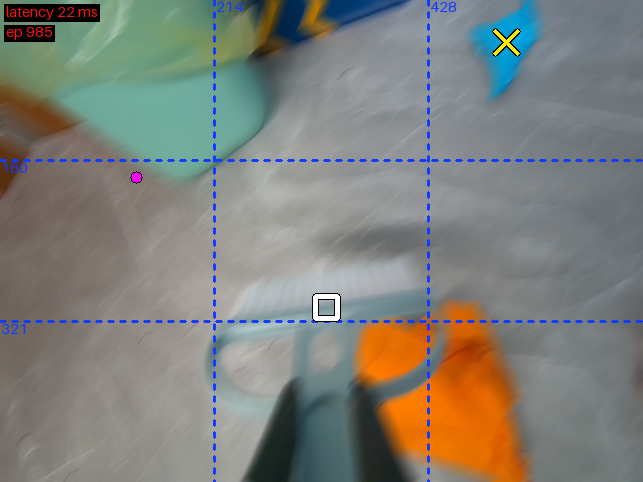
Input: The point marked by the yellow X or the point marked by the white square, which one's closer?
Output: the point marked by the white square
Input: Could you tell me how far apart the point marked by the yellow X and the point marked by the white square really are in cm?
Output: about 32.8 cm
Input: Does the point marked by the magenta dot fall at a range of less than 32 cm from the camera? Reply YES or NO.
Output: NO
